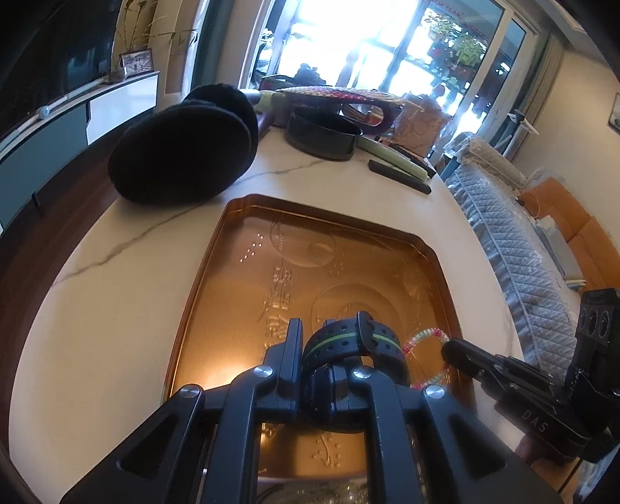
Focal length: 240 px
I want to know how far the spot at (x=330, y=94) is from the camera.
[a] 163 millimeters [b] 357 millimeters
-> [b] 357 millimeters
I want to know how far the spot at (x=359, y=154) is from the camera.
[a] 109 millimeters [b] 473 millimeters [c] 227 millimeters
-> [b] 473 millimeters
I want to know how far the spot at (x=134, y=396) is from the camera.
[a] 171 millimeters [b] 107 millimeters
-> [b] 107 millimeters
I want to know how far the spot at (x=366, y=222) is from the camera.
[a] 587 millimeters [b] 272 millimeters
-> [b] 272 millimeters
